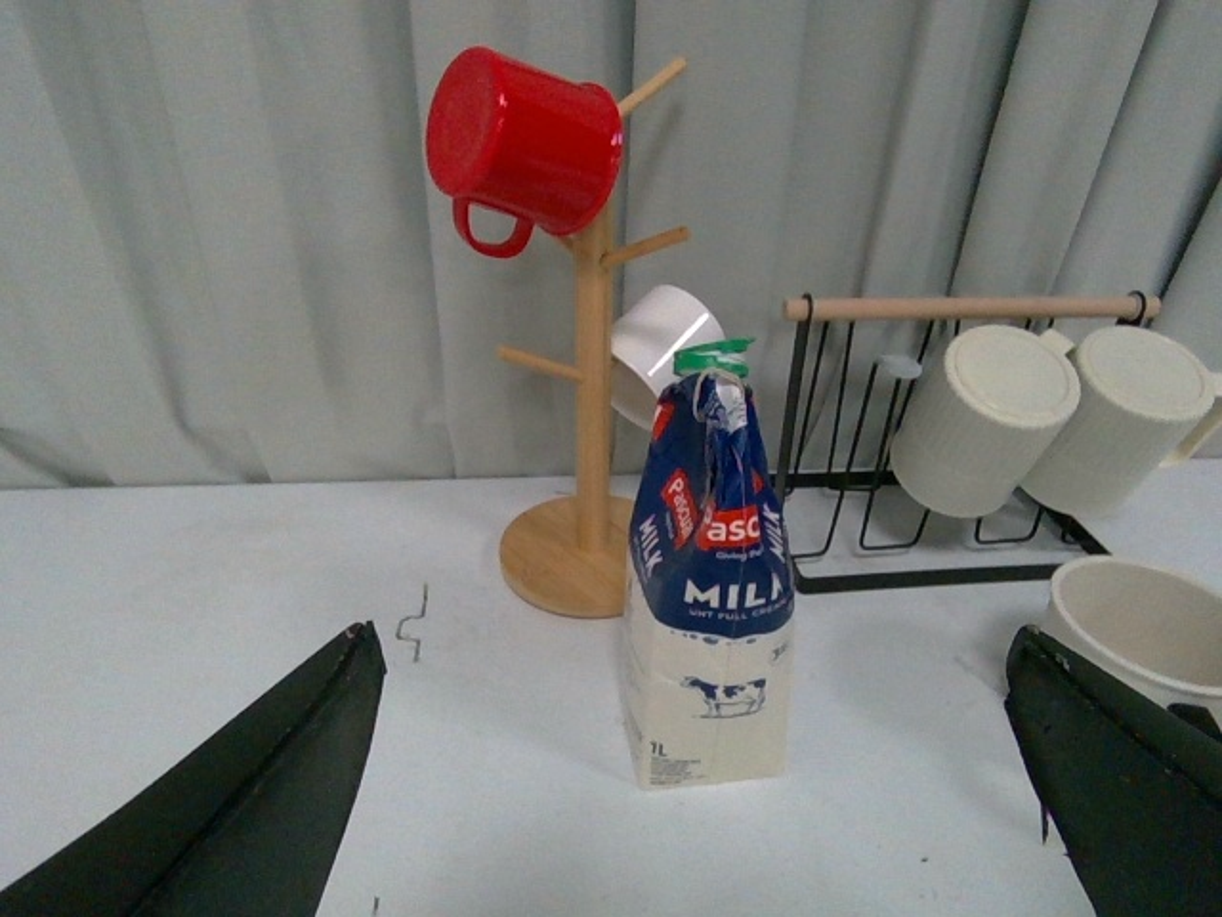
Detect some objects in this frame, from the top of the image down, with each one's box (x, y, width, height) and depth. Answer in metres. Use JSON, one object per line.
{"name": "red mug", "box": [426, 48, 196, 210], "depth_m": 0.333}
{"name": "wooden mug tree", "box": [498, 57, 191, 562], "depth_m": 0.512}
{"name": "white mug", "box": [611, 285, 115, 145], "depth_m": 0.466}
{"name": "black dish rack", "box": [773, 292, 386, 302], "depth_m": 0.549}
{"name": "white mug", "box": [890, 325, 189, 193], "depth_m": 0.415}
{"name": "white mug", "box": [1022, 325, 200, 191], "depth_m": 0.420}
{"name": "milk carton", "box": [621, 373, 171, 416], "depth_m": 0.329}
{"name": "white mug", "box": [1043, 556, 179, 164], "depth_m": 0.400}

